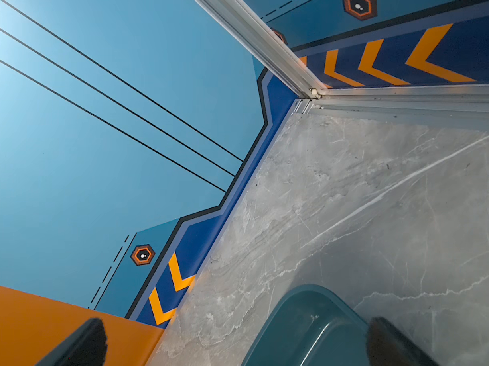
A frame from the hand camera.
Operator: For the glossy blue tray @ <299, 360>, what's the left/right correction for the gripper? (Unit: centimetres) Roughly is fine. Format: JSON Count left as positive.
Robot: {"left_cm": -7}
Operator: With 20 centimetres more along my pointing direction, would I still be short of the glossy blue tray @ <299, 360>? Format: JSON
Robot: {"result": false}
